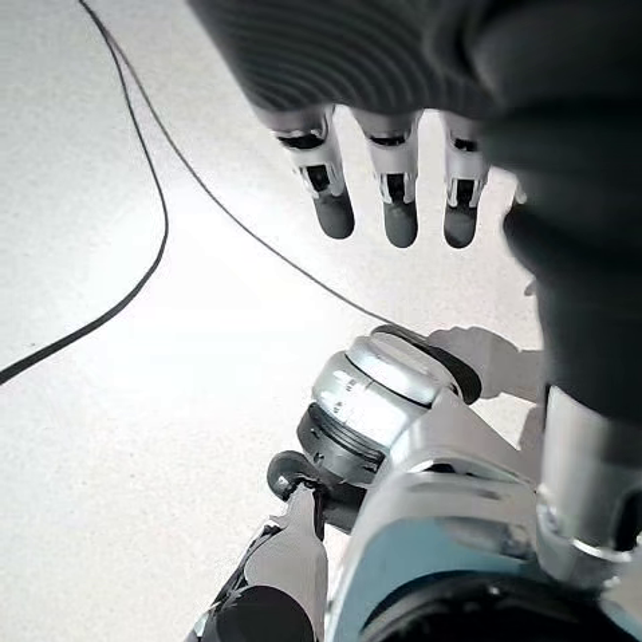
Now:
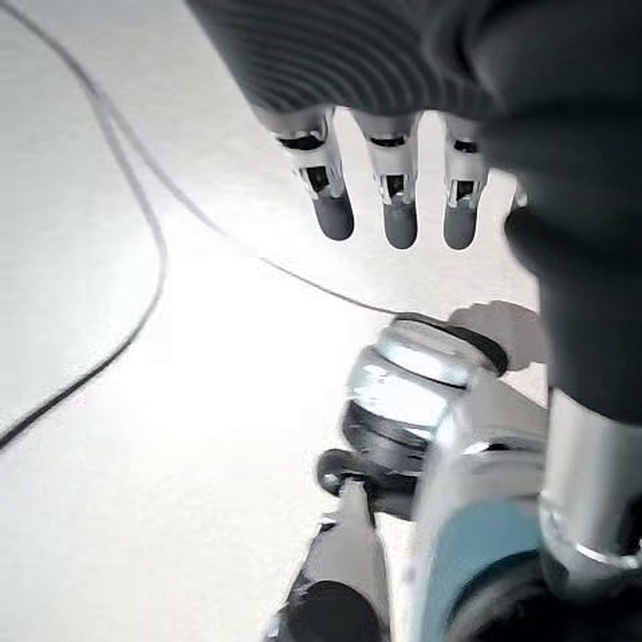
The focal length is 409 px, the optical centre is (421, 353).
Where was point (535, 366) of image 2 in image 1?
[504, 397]
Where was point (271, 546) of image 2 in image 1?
[211, 541]
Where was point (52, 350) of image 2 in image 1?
[21, 305]
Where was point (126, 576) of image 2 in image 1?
[52, 552]
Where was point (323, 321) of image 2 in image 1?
[305, 320]
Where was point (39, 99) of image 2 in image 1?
[59, 57]
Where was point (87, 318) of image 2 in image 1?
[64, 278]
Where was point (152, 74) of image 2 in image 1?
[177, 54]
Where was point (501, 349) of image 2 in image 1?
[475, 375]
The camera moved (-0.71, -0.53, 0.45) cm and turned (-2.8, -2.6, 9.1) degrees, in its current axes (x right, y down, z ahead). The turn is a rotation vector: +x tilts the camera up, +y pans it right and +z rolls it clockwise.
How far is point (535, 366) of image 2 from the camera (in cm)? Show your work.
Match in image 1: (504, 397)
Lens distortion: small
Corrected for the turn = (504, 397) rotated by (2.8, 2.6, -9.1) degrees = (528, 362)
Disparity in x = 528 - 535 = -7 px, too small to triangulate
Depth ≈ 68.1 cm
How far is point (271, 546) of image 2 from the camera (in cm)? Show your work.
Match in image 1: (211, 541)
Lens distortion: small
Corrected for the turn = (211, 541) rotated by (2.8, 2.6, -9.1) degrees = (267, 542)
Disparity in x = 267 - 271 = -4 px, too small to triangulate
Depth ≈ 67.9 cm
